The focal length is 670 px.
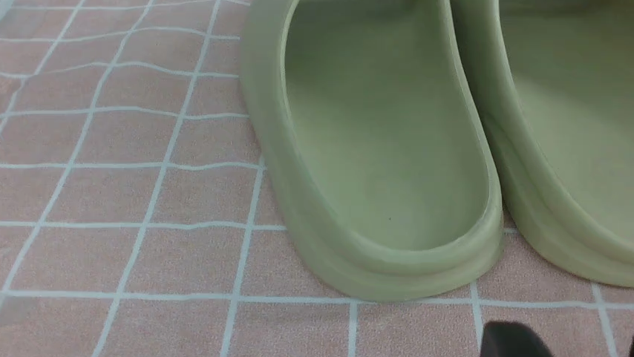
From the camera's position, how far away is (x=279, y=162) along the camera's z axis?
0.930 ft

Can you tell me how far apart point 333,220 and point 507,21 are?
18.9 centimetres

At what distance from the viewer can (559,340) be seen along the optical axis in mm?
245

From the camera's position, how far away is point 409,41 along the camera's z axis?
0.339m

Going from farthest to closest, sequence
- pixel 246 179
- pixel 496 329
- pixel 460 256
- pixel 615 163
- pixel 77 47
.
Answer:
pixel 77 47
pixel 246 179
pixel 615 163
pixel 460 256
pixel 496 329

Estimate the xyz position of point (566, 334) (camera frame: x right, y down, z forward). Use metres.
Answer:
(0.092, 0.058, 0.246)

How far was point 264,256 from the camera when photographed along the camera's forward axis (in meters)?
0.283

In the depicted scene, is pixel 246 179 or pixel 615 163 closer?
pixel 615 163

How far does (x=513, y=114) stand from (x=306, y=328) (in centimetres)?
12.4

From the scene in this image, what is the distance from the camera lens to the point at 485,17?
30.6 cm

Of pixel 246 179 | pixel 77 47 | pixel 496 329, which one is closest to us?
pixel 496 329

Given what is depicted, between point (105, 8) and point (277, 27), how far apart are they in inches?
7.91

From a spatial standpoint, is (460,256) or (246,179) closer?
(460,256)

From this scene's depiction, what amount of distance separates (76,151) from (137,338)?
0.127 metres

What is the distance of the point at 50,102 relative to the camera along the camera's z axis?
37.5 centimetres

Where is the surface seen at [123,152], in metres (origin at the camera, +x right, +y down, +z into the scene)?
(-0.098, -0.013, 0.340)

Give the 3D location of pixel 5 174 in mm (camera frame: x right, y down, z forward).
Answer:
(-154, -2, 333)

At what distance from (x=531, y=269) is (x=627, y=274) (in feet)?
0.117

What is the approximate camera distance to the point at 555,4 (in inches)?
14.85

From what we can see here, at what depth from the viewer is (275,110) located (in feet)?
0.934

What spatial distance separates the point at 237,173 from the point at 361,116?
2.57 inches

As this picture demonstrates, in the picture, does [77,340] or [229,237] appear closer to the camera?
[77,340]

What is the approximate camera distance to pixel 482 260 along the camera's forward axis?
0.834ft
